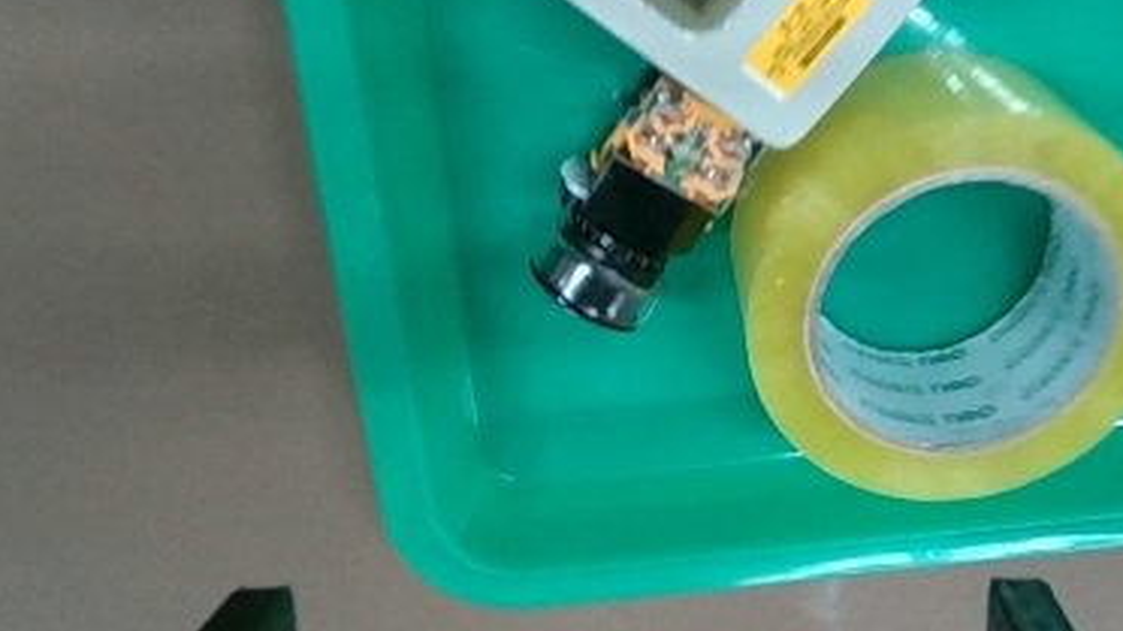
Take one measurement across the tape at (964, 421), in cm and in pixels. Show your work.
Real size ≈ 10.6 cm
Edge pixels: (783, 427), (1111, 146)
Size in pixels = √((1111 − 783)² + (427 − 146)²) = 432 px
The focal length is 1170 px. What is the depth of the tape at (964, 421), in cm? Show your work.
Distance from the camera = focal length × real size ÷ size in pixels = 1170 × 10.6 ÷ 432 = 28.7 cm
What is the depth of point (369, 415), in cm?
31.0
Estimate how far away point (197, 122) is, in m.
0.305
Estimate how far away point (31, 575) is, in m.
0.353
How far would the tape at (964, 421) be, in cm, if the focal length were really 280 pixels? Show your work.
Distance from the camera = focal length × real size ÷ size in pixels = 280 × 10.6 ÷ 432 = 6.9 cm
